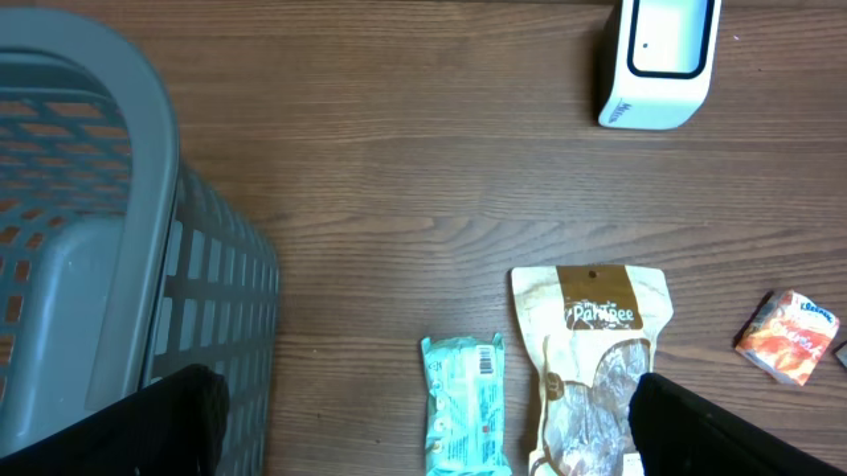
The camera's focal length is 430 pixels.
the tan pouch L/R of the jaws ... Right
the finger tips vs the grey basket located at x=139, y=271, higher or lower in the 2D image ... Lower
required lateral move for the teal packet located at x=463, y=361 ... Right
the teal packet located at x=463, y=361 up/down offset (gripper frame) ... Down by 0.20 m
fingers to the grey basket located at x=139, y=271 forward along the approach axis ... 0.04 m
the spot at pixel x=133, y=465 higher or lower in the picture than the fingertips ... Lower
